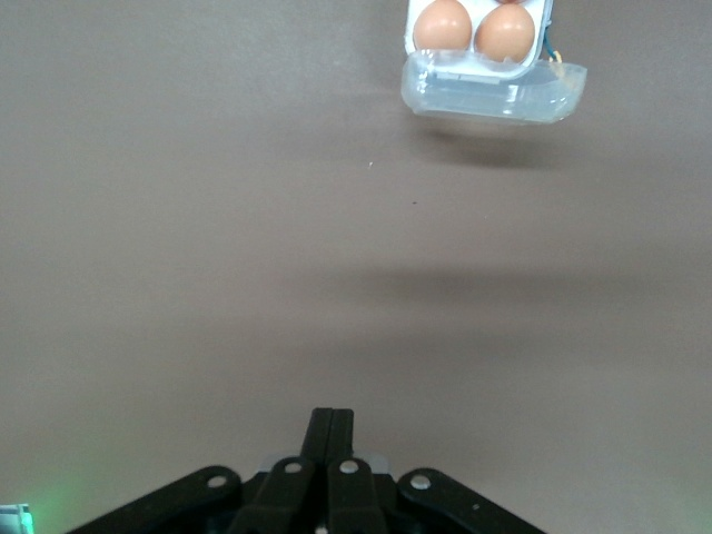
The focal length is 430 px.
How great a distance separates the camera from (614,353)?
41.5 centimetres

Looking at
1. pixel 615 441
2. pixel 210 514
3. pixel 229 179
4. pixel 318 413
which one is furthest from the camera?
pixel 615 441

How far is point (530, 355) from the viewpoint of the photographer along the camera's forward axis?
1.372 feet

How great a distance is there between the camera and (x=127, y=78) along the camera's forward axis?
35.5 cm

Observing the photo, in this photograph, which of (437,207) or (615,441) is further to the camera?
(615,441)

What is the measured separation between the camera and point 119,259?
0.403 m

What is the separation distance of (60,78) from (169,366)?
10.83 inches

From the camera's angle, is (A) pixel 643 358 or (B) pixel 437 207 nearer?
(B) pixel 437 207

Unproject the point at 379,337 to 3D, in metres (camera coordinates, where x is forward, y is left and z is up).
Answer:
(0.418, -0.020, -0.064)

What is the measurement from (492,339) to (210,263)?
277 mm

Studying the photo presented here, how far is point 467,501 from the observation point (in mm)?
102

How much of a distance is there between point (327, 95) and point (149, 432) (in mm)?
390

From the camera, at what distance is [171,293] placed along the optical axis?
41.1 centimetres

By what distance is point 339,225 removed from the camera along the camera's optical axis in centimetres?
38.7

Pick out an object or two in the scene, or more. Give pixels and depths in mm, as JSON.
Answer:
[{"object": "open lid", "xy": [492, 91], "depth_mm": 326}]

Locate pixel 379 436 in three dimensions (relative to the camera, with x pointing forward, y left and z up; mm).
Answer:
(452, -21, -173)

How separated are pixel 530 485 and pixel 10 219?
584 mm

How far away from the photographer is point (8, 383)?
1.466ft
